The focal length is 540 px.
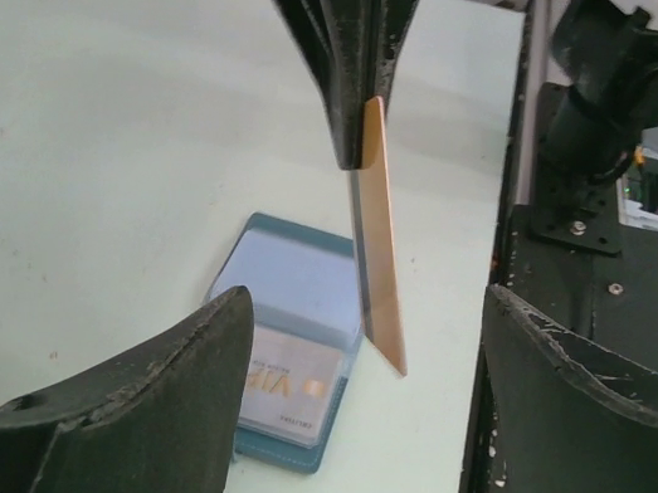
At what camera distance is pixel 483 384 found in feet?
1.097

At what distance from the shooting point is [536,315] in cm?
11.7

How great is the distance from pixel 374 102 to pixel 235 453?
218 mm

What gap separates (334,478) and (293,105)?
31.5 centimetres

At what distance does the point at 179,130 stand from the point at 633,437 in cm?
44.2

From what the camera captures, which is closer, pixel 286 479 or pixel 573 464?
pixel 573 464

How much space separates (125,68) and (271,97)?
13.7cm

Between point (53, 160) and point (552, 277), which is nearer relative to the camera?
point (552, 277)

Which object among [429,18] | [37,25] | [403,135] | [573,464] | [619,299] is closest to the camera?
[573,464]

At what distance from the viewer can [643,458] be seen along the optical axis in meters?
0.059

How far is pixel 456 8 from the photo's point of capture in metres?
0.601

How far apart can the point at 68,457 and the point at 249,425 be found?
25.5 cm

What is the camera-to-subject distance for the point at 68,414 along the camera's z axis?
0.068 m

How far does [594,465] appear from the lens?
0.238ft

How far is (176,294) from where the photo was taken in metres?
0.363

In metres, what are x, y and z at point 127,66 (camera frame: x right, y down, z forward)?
(-0.183, -0.165, 0.504)

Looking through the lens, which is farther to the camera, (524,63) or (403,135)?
(524,63)

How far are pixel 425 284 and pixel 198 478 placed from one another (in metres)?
0.288

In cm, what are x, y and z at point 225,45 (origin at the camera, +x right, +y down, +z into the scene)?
(-9.9, -19.6, 53.0)

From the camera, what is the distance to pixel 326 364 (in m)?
0.327

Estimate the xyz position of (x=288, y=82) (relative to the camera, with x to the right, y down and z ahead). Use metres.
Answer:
(-0.036, -0.152, 0.502)

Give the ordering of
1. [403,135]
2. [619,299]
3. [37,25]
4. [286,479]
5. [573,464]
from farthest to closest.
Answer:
[37,25], [403,135], [619,299], [286,479], [573,464]

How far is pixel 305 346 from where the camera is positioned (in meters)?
0.332
